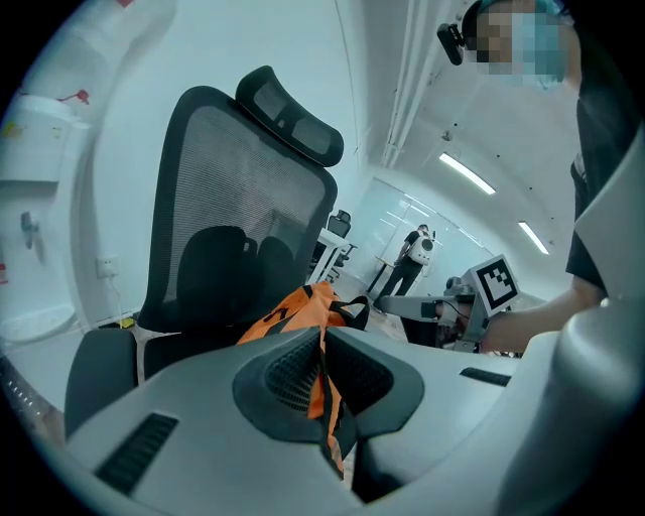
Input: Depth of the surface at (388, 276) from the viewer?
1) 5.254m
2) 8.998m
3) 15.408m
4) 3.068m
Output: 4
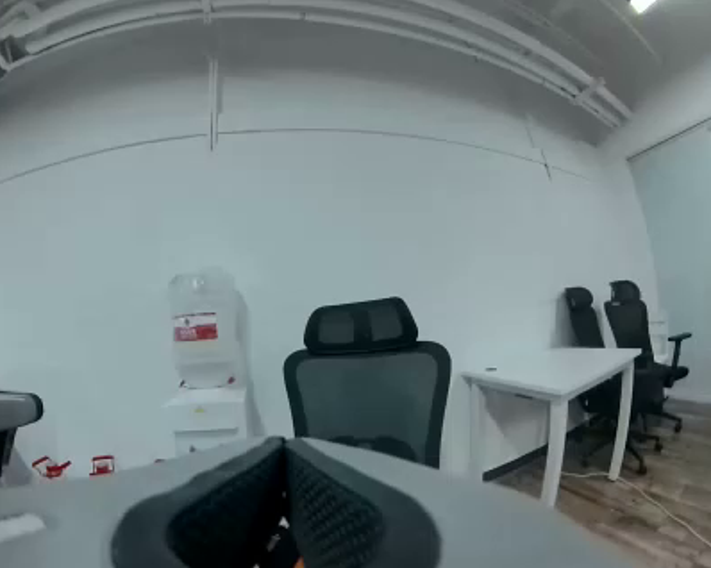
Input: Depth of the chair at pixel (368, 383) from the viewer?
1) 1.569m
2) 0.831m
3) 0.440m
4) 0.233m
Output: 2
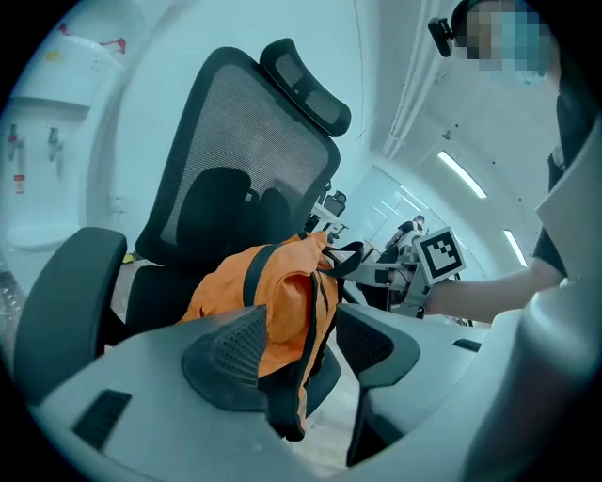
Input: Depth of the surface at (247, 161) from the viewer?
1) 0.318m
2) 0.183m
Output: 1
